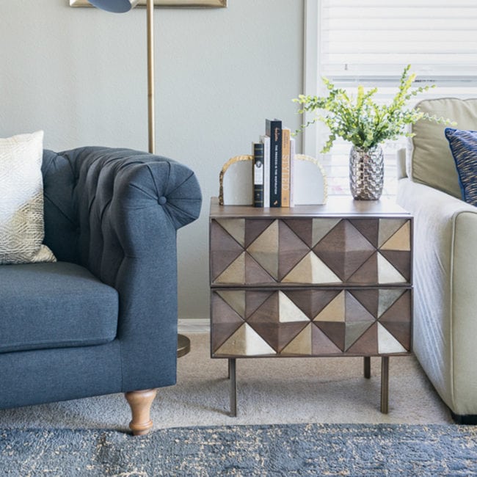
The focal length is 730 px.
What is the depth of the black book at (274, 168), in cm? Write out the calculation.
Opposite edges: (273, 119), (273, 207)
Actual size ≈ 27.1 cm
Size in the image = 207 - 119 = 88 px
Distance from the camera = focal length · actual size / size in the image = 730 · 27.1 / 88 = 224.8 cm
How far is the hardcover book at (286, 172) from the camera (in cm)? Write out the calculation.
Opposite edges: (286, 128), (285, 207)
Actual size ≈ 24.7 cm
Size in the image = √((286 - 285)² + (207 - 128)²) = 79 px
Distance from the camera = focal length · actual size / size in the image = 730 · 24.7 / 79 = 228.2 cm
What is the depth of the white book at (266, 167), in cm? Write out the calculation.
Opposite edges: (265, 135), (264, 207)
Actual size ≈ 22.4 cm
Size in the image = √((265 - 264)² + (207 - 135)²) = 72 px
Distance from the camera = focal length · actual size / size in the image = 730 · 22.4 / 72 = 227.1 cm
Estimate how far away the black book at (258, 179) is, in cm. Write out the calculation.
Opposite edges: (258, 142), (258, 207)
Actual size ≈ 20.1 cm
Size in the image = 207 - 142 = 65 px
Distance from the camera = focal length · actual size / size in the image = 730 · 20.1 / 65 = 225.7 cm
